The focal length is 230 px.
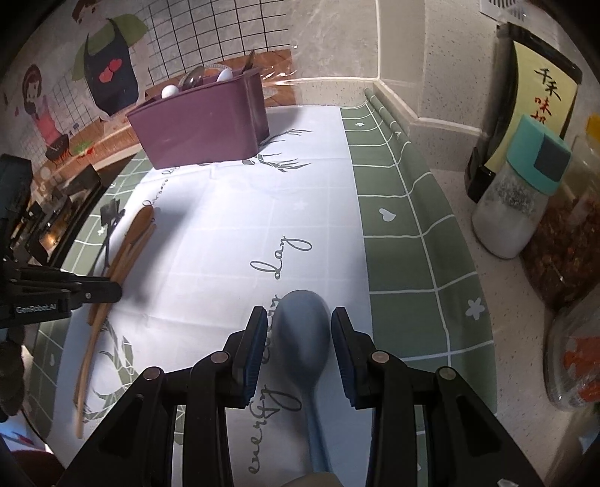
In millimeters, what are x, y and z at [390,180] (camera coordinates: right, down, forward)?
(91, -74, 208)

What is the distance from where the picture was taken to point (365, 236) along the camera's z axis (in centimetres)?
17.3

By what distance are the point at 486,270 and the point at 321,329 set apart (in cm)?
14.6

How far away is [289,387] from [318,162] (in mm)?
214

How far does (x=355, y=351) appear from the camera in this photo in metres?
0.082

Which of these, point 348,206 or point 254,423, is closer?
point 254,423

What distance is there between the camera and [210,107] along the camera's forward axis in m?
0.200

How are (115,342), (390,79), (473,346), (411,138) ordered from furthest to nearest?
(390,79) → (411,138) → (115,342) → (473,346)

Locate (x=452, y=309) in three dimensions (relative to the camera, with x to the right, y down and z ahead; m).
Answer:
(0.099, 0.036, 0.123)

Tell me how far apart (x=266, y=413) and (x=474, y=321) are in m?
0.137

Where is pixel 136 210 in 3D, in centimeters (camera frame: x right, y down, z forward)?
(-20.5, -5.6, 23.6)

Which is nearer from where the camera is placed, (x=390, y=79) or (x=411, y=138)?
(x=411, y=138)

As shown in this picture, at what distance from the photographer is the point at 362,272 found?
156mm

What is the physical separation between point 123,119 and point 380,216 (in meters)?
0.583

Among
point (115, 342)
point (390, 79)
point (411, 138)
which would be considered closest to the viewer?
point (115, 342)

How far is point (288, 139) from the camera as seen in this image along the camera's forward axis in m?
0.278

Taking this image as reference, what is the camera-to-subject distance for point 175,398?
63 mm

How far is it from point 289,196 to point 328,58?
0.289 m

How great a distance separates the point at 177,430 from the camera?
0.329ft

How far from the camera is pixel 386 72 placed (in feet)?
0.829

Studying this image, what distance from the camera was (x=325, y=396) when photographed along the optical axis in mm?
111

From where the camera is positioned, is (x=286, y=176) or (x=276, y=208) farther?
(x=286, y=176)

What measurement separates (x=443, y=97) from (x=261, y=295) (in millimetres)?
256
